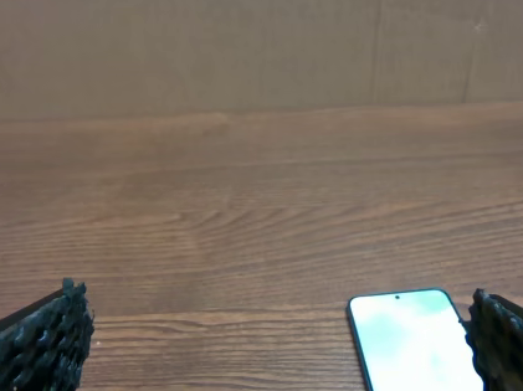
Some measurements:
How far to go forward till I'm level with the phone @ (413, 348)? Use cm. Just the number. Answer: 11.5
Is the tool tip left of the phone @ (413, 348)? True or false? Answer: true
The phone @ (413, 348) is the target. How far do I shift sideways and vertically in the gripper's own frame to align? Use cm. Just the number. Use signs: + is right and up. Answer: (8.6, -15.1)
